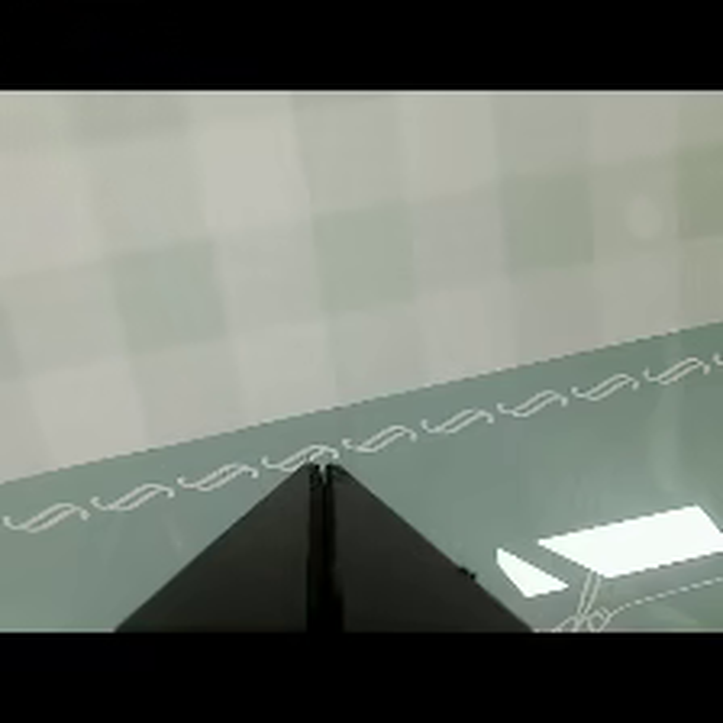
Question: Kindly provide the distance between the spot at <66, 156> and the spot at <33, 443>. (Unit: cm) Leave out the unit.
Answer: 11.0

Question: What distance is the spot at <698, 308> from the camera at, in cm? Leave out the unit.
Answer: 34.3

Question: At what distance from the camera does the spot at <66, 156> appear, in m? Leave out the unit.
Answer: 0.277

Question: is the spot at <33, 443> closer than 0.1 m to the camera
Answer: No.

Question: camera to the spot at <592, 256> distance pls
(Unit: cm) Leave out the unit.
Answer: 32.7

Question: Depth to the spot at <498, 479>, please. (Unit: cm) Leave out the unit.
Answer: 34.6

